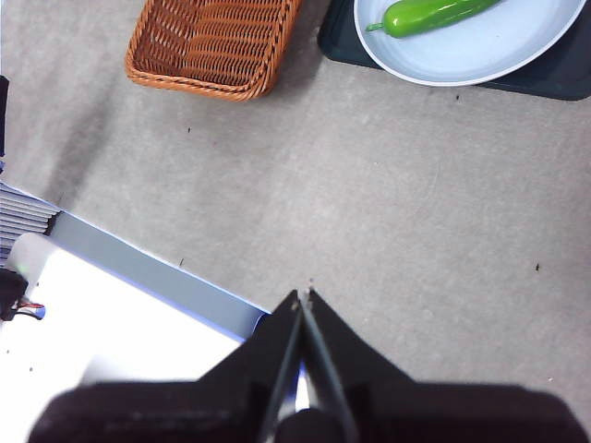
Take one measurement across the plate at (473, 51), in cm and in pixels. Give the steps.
Real size ≈ 16.2 cm
Edge pixels: (362, 43), (554, 43)
Apparent size = 554 − 362 = 192 px
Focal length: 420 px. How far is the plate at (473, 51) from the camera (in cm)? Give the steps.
Distance = focal length × real size ÷ apparent size = 420 × 16.2 ÷ 192 = 35.4 cm
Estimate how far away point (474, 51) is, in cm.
38.3
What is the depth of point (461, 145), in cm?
37.7
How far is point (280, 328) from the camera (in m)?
0.102
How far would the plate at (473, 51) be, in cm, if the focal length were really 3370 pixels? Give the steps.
Distance = focal length × real size ÷ apparent size = 3370 × 16.2 ÷ 192 = 284.3 cm
